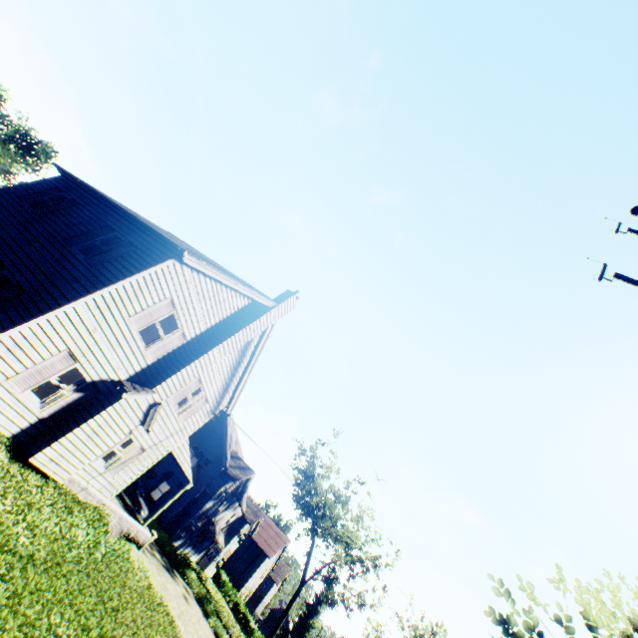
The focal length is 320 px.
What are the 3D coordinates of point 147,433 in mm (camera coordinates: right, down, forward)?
(-7842, 5205, 14547)

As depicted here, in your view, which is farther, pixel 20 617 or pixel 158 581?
pixel 158 581

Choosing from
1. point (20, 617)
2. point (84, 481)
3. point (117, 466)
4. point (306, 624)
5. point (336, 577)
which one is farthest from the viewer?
point (306, 624)

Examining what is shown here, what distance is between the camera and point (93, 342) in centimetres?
1045

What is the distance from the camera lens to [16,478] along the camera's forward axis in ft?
32.0

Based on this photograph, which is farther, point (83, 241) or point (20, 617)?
point (83, 241)

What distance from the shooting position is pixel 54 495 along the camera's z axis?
11.2m

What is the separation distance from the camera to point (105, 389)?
460 inches

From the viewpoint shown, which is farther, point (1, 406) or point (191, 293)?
point (191, 293)

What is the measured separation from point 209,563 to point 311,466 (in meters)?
15.9

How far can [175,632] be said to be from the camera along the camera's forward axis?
15727mm

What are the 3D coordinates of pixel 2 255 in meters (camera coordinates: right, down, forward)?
(-10.77, -2.15, 10.85)

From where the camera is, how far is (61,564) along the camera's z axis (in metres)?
9.71

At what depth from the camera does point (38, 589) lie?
311 inches

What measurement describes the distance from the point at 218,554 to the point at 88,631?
3566 cm

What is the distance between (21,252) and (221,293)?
6800 mm

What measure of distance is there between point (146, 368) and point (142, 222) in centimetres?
564

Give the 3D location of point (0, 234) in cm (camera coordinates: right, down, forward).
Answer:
(-1174, -310, 1176)

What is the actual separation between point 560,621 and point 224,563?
189 ft

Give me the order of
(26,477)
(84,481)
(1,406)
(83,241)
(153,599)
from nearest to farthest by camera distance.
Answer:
(1,406) < (26,477) < (83,241) < (84,481) < (153,599)

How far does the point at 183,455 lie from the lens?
1770 cm

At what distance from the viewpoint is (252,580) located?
48.6 m

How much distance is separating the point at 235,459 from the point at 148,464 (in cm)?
1844
